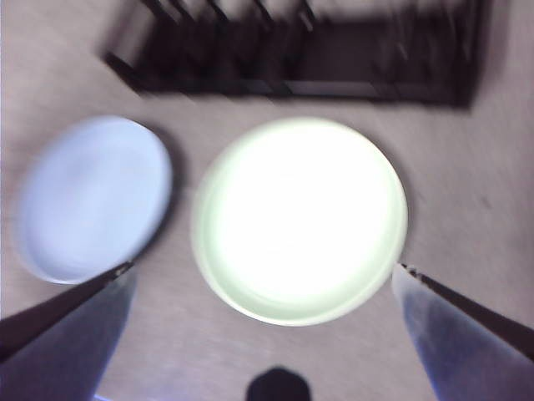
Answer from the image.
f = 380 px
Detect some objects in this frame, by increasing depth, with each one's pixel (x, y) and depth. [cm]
1. light green plate: [299, 221], 37.4 cm
2. black dish rack: [432, 55], 38.2 cm
3. light blue plate: [96, 196], 45.5 cm

